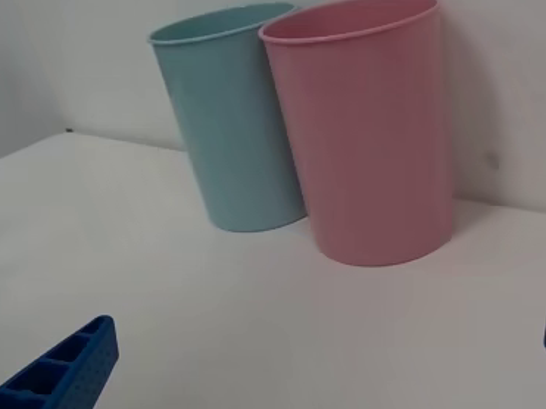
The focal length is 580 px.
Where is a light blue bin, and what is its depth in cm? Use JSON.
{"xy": [230, 116], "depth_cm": 58.8}
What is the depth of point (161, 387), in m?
0.445
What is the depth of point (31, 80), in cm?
115.0
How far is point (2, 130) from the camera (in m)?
1.348
